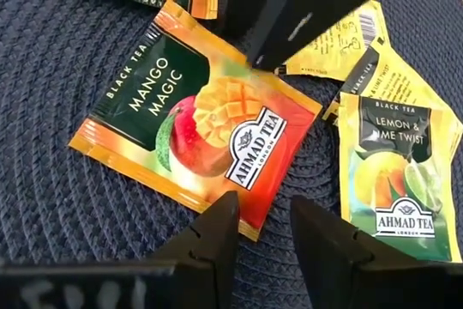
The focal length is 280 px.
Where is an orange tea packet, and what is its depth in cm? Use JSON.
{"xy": [197, 124], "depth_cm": 9.9}
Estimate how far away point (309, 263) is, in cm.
8.6
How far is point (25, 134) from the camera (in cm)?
8.3
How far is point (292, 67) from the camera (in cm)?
11.9
